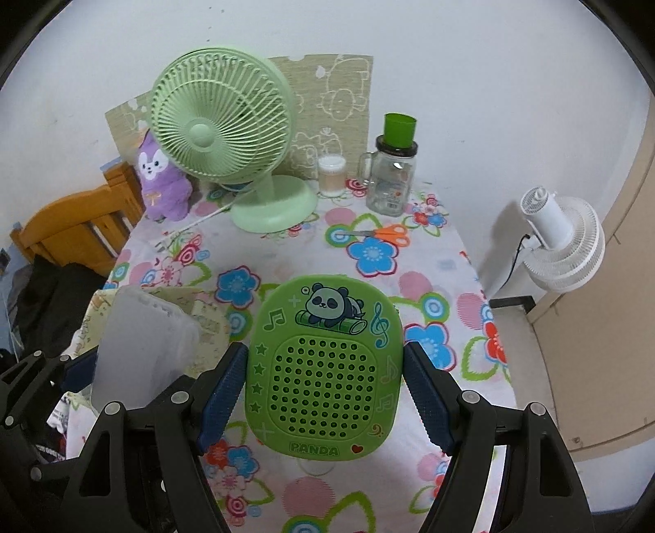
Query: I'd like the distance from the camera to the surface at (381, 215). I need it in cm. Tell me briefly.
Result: 46.1 cm from the camera.
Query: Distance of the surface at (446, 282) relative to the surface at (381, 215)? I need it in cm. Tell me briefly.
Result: Best guess: 18.0 cm.
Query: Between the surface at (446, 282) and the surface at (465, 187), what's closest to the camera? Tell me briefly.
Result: Looks like the surface at (446, 282).
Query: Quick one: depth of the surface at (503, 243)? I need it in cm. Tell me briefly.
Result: Close to 72.6 cm.
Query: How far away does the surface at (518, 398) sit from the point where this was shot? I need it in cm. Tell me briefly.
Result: Estimated at 85.0 cm.
